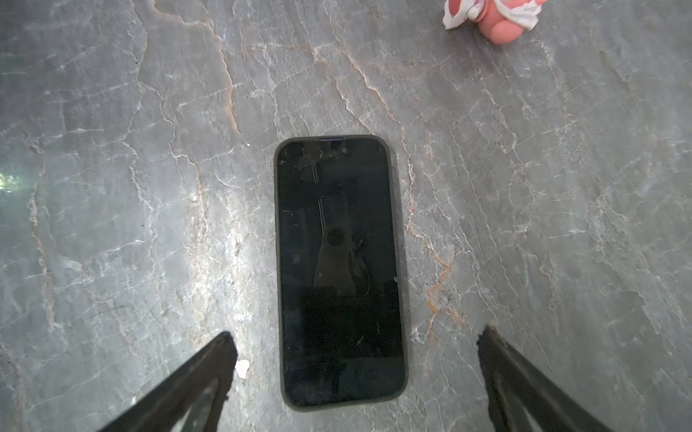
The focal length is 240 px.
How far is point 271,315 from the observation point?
15.0 centimetres

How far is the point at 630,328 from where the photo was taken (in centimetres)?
17.0

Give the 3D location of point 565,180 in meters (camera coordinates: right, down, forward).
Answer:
(0.155, -0.019, 0.181)

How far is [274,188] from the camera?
0.15 m

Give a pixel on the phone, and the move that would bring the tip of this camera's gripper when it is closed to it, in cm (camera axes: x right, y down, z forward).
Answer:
(339, 269), offset (-0.8, -1.5, 5.6)

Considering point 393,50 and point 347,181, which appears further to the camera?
point 393,50

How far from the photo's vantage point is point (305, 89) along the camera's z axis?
0.17 meters

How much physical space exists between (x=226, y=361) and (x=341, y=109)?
14.8 centimetres

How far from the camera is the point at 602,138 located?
0.619 feet

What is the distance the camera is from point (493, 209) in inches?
6.78

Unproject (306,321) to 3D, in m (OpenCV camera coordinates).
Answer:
(-0.029, 0.064, 0.145)

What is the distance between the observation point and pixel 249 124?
0.538ft

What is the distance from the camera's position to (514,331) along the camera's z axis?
0.16m

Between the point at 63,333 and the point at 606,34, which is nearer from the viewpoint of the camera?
the point at 63,333

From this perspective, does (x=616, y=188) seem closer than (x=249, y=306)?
No

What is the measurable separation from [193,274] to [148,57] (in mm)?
139

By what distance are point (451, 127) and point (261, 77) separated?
0.14 m

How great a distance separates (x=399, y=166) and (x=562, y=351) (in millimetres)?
160
